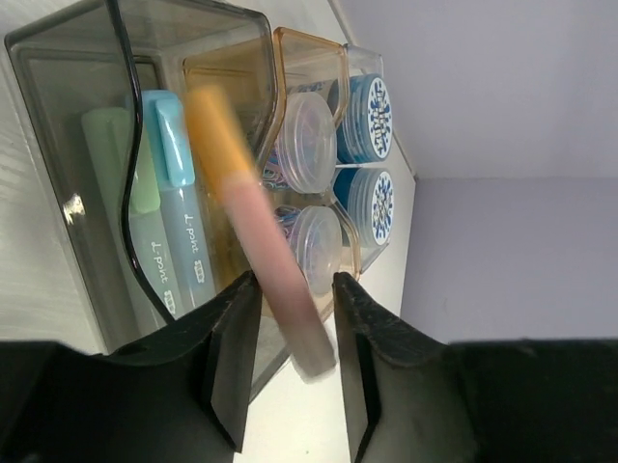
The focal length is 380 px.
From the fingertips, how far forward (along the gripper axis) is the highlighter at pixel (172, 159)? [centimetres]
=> 5.7cm
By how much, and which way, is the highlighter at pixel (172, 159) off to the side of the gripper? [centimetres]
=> left 5.9cm
